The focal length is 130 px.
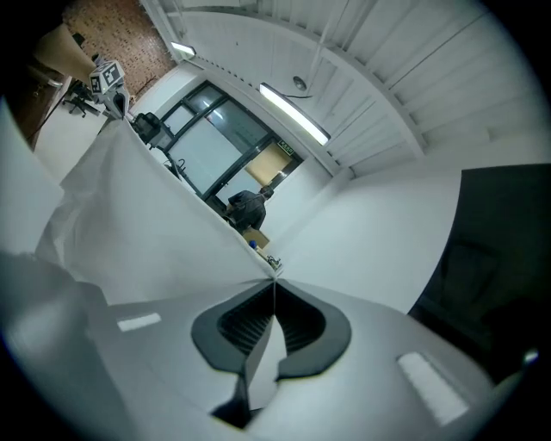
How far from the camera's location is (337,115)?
4.691 feet

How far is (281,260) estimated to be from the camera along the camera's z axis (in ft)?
5.644

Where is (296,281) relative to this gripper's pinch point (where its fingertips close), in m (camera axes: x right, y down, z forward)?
(0.194, 0.564, 1.020)

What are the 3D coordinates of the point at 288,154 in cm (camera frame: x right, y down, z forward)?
(23.5, -115.5, 234.7)

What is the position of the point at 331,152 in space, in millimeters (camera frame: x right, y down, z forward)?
(1026, -1153, 2172)

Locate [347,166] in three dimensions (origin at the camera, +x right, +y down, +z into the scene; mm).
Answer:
(1269, -867, 2085)

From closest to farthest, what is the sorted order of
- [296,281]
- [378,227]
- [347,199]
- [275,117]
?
[378,227], [296,281], [347,199], [275,117]

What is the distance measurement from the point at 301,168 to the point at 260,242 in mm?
1563

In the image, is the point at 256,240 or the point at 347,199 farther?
the point at 256,240

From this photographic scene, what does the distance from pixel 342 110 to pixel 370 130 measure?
1.469ft

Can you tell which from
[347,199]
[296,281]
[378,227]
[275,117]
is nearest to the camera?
[378,227]

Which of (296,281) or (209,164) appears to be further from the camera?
(209,164)

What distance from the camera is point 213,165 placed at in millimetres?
2490

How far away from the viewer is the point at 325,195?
208.4 cm

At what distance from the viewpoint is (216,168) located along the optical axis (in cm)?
250.2

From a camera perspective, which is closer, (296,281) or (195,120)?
(296,281)

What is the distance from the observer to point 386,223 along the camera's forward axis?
790mm

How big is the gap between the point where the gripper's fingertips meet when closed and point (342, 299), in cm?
79.0

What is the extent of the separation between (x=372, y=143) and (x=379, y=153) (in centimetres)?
16.7

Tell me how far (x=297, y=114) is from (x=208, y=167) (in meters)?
2.041

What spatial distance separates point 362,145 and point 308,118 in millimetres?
876

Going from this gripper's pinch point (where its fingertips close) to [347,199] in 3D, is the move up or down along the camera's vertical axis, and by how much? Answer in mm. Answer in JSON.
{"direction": "up", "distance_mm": 267}

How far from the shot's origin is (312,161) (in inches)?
92.12

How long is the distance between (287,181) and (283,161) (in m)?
0.579

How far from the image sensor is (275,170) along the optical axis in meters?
2.608

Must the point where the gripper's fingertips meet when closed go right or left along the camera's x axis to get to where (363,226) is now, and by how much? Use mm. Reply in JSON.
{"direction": "right", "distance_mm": 757}

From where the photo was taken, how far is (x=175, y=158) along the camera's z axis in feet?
7.815
